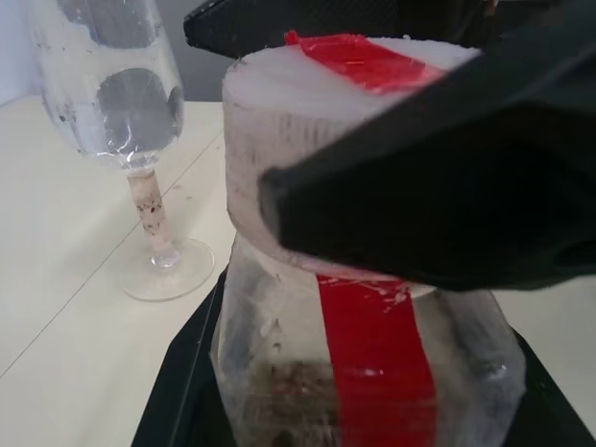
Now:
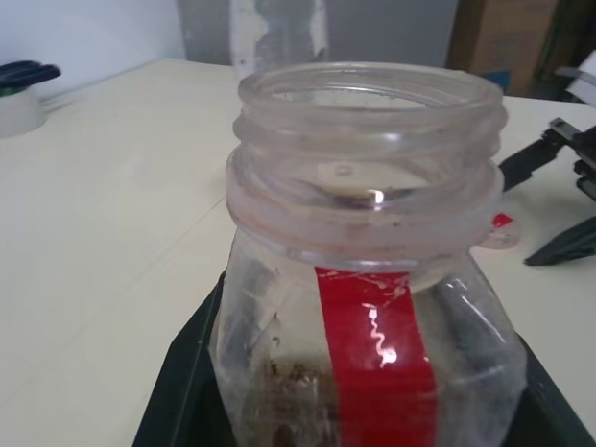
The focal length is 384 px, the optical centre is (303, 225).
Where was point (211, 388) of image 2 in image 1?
on the gripper
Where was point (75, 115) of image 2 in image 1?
out of view
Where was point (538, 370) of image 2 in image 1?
on the gripper
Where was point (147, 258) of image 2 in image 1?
out of view
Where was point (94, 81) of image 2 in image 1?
out of view
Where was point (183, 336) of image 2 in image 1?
on the gripper
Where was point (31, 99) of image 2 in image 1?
out of view
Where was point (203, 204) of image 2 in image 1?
[40, 304]
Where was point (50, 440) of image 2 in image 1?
out of view
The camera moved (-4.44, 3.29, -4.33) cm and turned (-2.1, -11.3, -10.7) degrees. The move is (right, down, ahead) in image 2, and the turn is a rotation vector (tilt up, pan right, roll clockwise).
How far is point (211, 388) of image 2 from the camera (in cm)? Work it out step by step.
Same point in image 1: it moves with the camera, so can't triangulate
Depth ≈ 6.2 cm
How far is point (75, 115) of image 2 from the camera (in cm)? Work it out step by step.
Same point in image 1: out of view, so can't triangulate
Depth ≈ 51.1 cm
